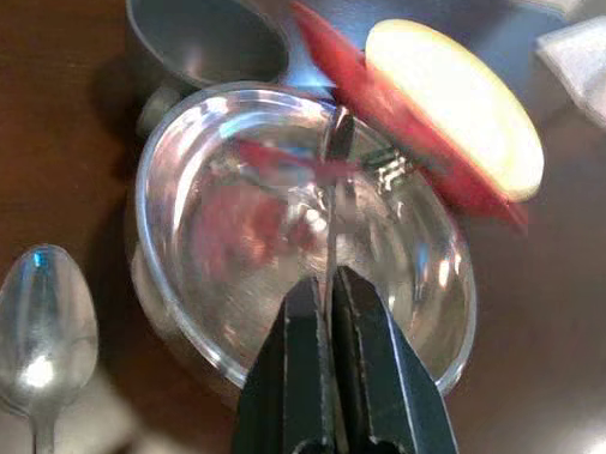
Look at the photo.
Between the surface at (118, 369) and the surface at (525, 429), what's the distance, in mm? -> 258 mm
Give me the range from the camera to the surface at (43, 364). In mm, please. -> Roughly 168 mm.
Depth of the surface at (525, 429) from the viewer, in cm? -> Approximately 31.8 cm.
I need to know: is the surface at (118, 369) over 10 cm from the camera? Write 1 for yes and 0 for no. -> 1
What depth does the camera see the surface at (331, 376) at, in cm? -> The camera is 7.8 cm from the surface at (331, 376).
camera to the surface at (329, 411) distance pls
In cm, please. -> It's roughly 7.0 cm from the lens.
